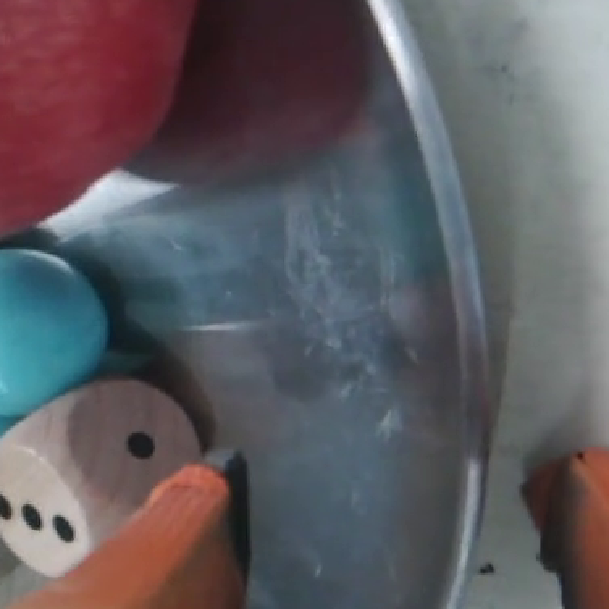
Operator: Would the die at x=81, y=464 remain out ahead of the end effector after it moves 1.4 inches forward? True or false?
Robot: false
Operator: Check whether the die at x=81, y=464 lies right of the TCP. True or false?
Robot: false
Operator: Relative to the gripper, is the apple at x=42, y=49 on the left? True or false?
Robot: true
